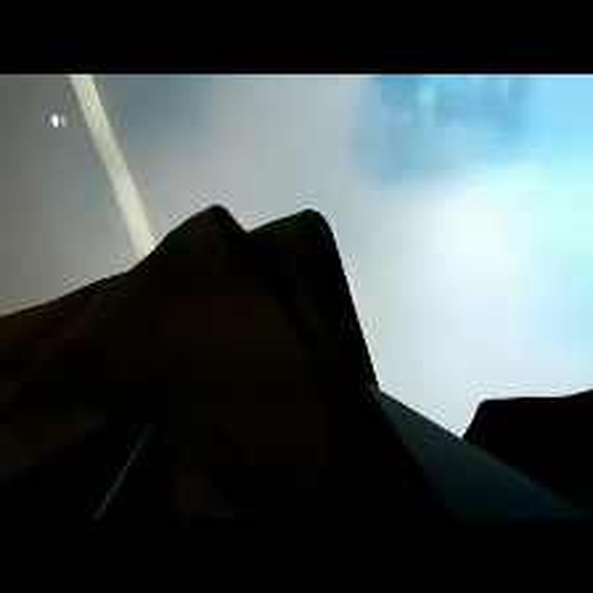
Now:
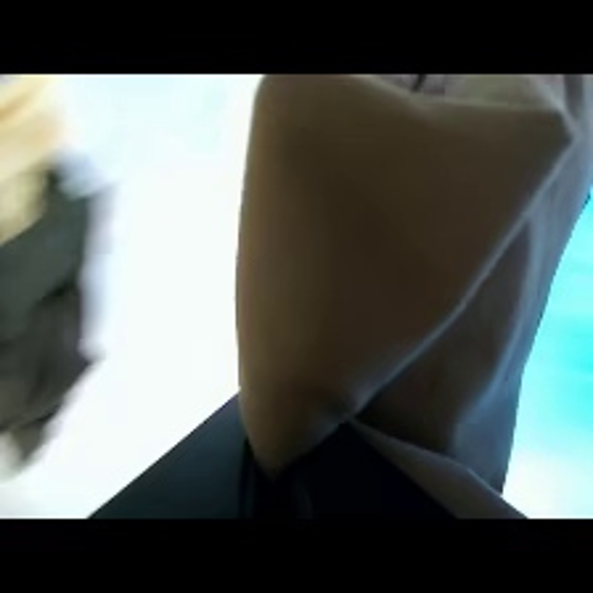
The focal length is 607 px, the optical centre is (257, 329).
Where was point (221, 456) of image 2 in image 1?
on the gripper
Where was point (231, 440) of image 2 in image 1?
on the gripper
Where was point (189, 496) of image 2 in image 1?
on the gripper
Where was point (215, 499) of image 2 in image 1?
on the gripper
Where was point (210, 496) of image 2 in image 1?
on the gripper
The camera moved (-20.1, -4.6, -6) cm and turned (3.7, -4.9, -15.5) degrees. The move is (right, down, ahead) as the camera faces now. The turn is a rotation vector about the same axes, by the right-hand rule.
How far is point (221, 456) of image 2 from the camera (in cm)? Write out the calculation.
In image 1: it moves with the camera, so can't triangulate
Depth ≈ 12.0 cm
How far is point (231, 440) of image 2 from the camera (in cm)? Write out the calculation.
In image 1: it moves with the camera, so can't triangulate
Depth ≈ 12.8 cm
